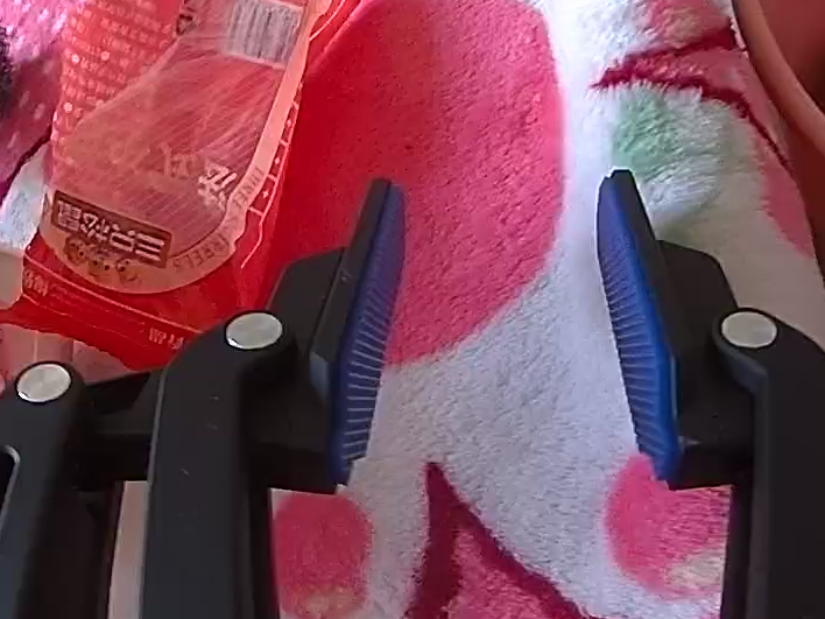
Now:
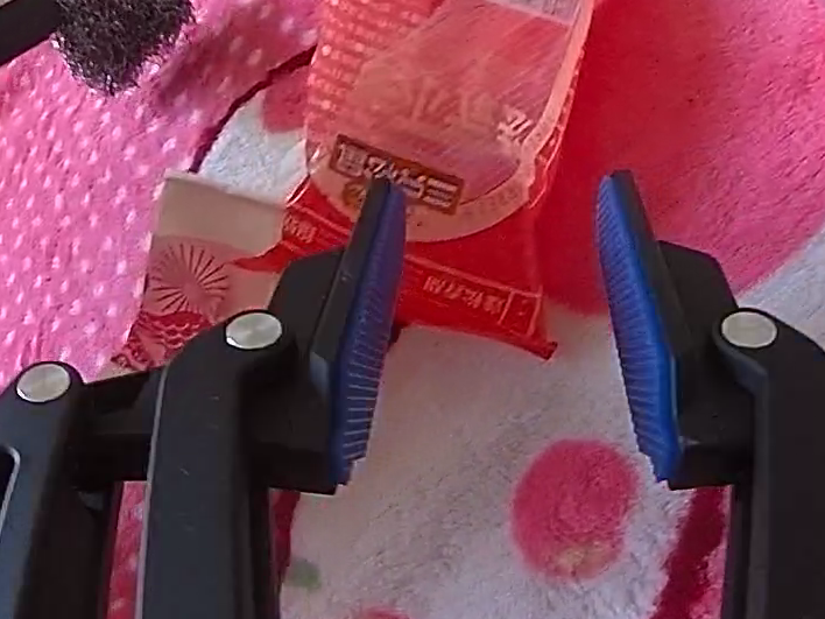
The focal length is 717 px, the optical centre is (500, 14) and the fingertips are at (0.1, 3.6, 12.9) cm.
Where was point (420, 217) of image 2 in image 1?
[136, 270]
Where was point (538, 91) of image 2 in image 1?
[247, 142]
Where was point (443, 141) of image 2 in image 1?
[154, 195]
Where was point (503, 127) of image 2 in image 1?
[205, 181]
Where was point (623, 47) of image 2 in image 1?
[351, 93]
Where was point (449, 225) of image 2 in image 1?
[162, 277]
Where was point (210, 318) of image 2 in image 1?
out of view
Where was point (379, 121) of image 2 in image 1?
[105, 175]
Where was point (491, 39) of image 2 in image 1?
[211, 90]
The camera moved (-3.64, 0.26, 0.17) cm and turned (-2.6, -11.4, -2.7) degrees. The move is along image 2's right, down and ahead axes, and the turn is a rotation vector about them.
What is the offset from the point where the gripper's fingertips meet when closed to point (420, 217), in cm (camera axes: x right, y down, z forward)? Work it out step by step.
Same point in image 1: (136, 270)
Lens distortion: too large to triangulate
Depth by eye ≈ 15.0 cm
Right of the camera ≈ -1.7 cm
Down from the camera ≈ 4.4 cm
Offset = (right, down, depth) − fingertips = (-1.7, 4.4, 15.0) − (0.1, 3.6, 12.9) = (-1.8, 0.8, 2.1) cm
Between the fingers? no
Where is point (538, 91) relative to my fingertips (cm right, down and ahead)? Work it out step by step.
Same point in image 1: (247, 142)
Lens distortion: too large to triangulate
Depth by eye ≈ 16.5 cm
Right of the camera = (x − centre x) × depth / focal length = (538 − 500) × 16.5 / 717 = 0.9 cm
Down from the camera = (y − centre y) × depth / focal length = (91 − 14) × 16.5 / 717 = 1.8 cm
Offset = (right, down, depth) − fingertips = (0.9, 1.8, 16.5) − (0.1, 3.6, 12.9) = (0.8, -1.8, 3.6) cm
Between the fingers? no
